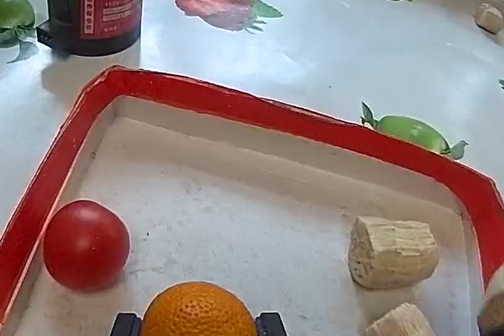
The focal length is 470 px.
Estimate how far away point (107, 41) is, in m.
0.25
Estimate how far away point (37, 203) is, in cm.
17.0
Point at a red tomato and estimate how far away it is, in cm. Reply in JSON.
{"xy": [87, 244], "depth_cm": 16.1}
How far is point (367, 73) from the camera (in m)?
0.29
